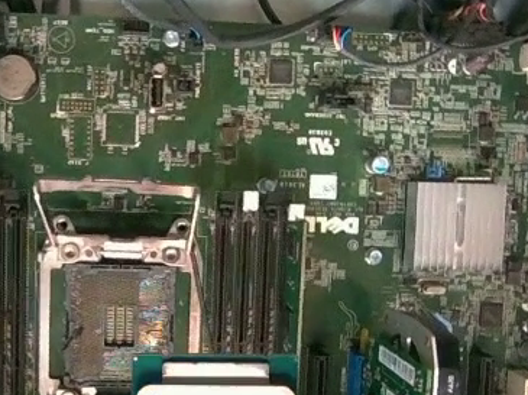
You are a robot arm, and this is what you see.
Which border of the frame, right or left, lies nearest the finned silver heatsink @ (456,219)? Right
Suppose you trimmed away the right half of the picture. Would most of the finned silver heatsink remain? No
